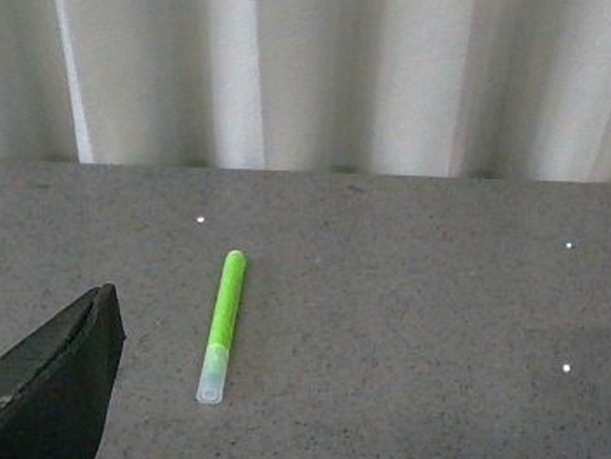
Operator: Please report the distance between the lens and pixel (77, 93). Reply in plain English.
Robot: In camera coordinates, pixel (77, 93) has a depth of 60.1 centimeters.
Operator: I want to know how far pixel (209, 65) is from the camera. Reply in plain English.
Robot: From the lens, pixel (209, 65) is about 62.2 centimeters away.
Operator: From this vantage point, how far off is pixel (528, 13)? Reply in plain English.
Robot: From where the picture was taken, pixel (528, 13) is about 59.8 centimeters away.
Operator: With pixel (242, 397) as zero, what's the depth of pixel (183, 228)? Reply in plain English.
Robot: Relative to the camera, pixel (183, 228) is deeper than pixel (242, 397) by 13.5 centimeters.
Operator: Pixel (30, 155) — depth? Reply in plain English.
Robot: Pixel (30, 155) has a depth from the camera of 69.0 centimeters.
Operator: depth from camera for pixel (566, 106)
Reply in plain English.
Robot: Pixel (566, 106) appears at a camera distance of 61.2 centimeters.
